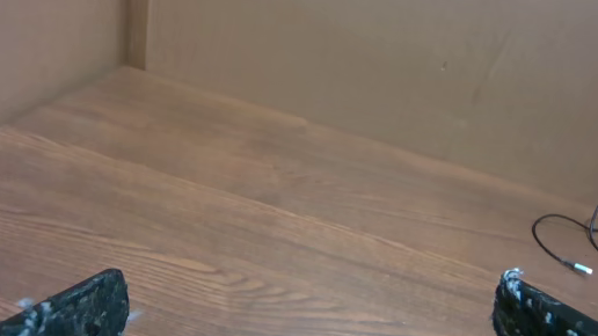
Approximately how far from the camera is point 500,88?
33.42 inches

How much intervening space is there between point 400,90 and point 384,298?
0.525 m

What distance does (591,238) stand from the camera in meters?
0.809

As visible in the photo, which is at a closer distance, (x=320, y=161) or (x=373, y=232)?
(x=373, y=232)

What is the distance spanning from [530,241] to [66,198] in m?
0.838

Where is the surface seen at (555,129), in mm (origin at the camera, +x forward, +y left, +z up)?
(873, -621, 94)

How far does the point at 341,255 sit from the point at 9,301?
42.1 centimetres

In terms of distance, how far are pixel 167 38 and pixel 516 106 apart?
2.815 feet

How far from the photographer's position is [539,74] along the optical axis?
820 millimetres

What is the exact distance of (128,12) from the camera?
93.3 centimetres

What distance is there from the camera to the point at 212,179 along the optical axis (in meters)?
0.684

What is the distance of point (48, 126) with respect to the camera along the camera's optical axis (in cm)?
70.1

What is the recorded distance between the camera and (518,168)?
36.93 inches

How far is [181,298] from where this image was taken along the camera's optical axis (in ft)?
1.565

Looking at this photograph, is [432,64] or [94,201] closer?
[94,201]

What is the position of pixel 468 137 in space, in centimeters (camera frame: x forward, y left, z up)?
(92.1, -42.6, 7.7)

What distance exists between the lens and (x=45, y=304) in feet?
0.243

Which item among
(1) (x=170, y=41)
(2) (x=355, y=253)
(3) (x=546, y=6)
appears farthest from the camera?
(1) (x=170, y=41)

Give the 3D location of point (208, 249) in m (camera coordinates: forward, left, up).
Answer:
(0.548, 0.129, -0.117)

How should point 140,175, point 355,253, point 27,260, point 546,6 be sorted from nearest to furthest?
point 27,260, point 355,253, point 140,175, point 546,6

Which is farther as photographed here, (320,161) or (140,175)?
(320,161)

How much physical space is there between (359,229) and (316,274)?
5.42 inches

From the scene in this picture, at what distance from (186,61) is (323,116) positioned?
0.373 metres
